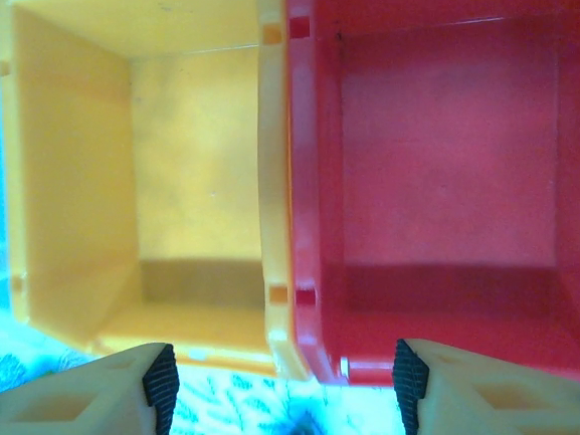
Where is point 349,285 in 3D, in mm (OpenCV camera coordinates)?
(31, 36, 206)

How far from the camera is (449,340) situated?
17.6 centimetres

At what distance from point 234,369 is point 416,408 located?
0.383 feet

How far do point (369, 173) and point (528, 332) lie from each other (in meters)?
0.102

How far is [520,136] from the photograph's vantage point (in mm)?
184

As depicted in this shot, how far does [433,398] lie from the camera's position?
0.073 meters

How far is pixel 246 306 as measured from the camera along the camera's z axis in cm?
21.9

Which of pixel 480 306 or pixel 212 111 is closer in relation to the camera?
pixel 480 306

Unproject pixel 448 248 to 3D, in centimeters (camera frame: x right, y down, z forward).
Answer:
(7.8, 1.5, 19.5)

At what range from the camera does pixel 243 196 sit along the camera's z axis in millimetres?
214

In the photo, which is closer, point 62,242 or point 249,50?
point 62,242

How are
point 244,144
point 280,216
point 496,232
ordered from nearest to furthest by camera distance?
point 280,216 → point 496,232 → point 244,144

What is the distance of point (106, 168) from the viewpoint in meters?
0.202

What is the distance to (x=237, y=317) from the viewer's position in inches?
8.17

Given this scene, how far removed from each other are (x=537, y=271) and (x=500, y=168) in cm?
5.2

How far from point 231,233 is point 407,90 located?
0.386 ft

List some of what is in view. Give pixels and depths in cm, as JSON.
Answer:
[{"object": "orange-yellow bin", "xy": [197, 150], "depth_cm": 21.8}, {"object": "red bin", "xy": [448, 150], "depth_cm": 19.1}]

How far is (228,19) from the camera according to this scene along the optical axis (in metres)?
0.175
